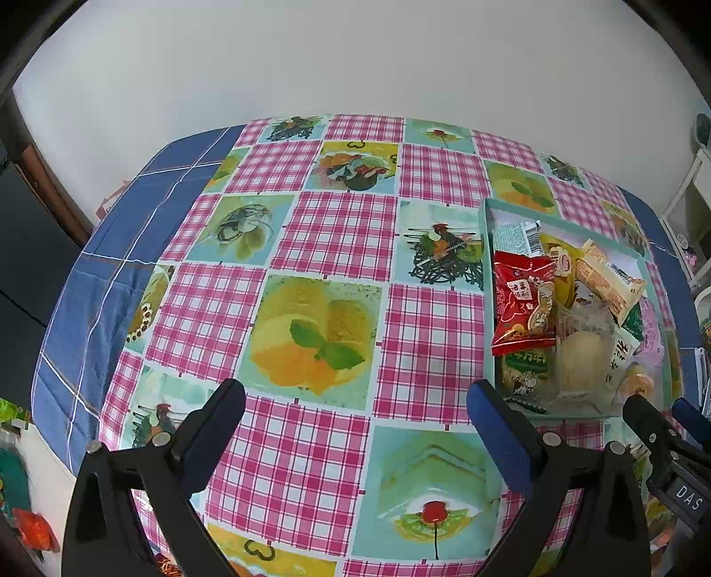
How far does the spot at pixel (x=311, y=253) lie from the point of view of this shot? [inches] The camera is 11.1 inches from the spot at pixel (x=311, y=253).
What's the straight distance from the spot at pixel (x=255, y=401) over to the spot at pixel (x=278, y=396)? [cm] roughly 2.2 centimeters
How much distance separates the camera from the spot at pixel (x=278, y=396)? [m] It's about 0.213 meters away.
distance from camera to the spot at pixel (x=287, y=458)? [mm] 188 millimeters, roughly.
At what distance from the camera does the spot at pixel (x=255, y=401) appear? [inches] Approximately 8.3 inches.
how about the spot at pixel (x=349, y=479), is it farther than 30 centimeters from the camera no
